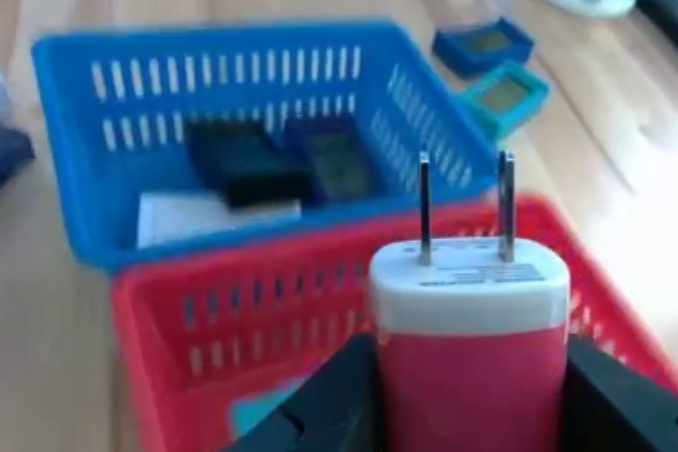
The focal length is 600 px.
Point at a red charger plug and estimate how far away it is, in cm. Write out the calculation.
Position in the image: (465, 369)
Opposite edges: (378, 332), (567, 318)
Apparent size = sqrt((567 - 378)**2 + (332 - 318)**2) = 190 px
True size ~ 2.7 cm
Depth = focal length * true size / apparent size = 600 * 2.7 / 190 = 8.5 cm
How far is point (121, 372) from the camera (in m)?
0.21
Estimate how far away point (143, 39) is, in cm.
23.4
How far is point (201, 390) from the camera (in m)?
0.20
